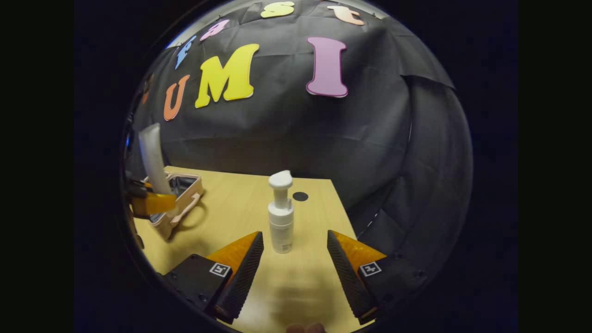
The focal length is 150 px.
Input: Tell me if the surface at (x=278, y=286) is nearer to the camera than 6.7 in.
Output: No
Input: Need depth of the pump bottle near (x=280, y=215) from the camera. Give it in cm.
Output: 23.2 cm or so.
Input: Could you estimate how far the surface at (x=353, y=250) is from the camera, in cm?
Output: 10.0 cm, roughly.
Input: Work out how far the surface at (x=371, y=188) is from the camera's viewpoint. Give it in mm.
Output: Looks like 738 mm.
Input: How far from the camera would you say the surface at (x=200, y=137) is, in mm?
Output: About 632 mm from the camera.
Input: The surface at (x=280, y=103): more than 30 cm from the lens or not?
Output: Yes
